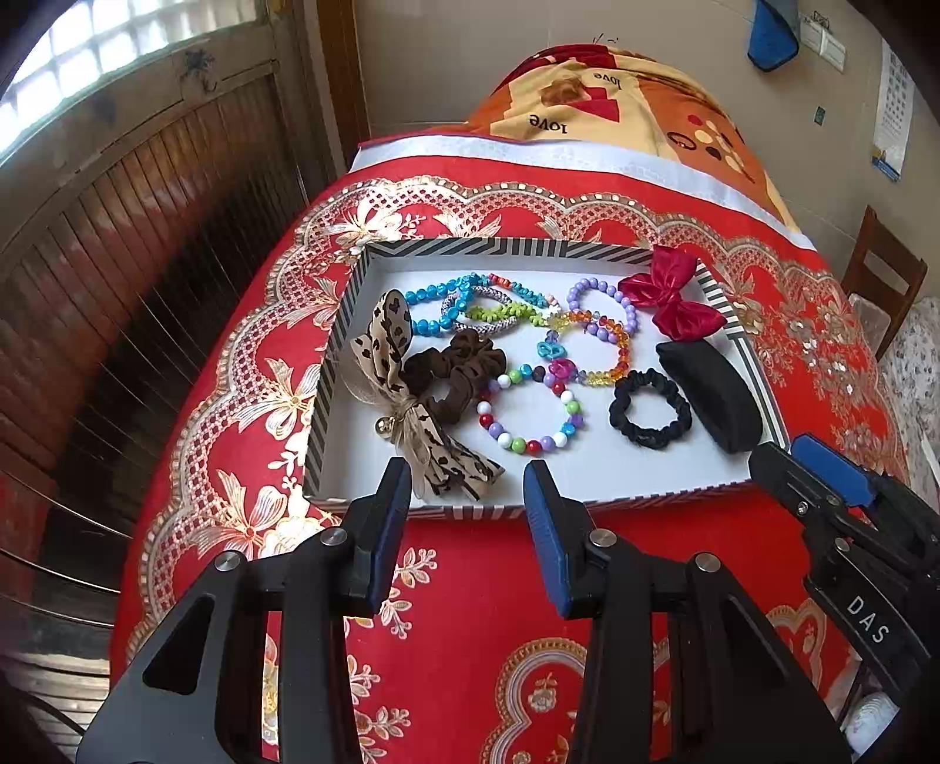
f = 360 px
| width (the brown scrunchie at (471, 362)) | 44 millimeters |
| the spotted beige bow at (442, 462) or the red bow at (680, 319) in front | The spotted beige bow |
